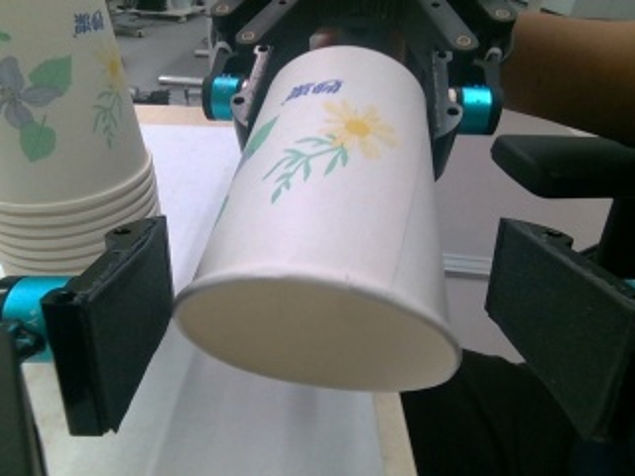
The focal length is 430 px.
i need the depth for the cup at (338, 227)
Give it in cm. 8.9
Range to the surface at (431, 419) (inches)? 12.3
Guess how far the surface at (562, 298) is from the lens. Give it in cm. 8.3
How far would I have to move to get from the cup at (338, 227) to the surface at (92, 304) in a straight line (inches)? 1.9
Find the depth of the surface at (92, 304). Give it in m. 0.068
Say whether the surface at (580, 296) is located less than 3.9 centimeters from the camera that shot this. Nope.
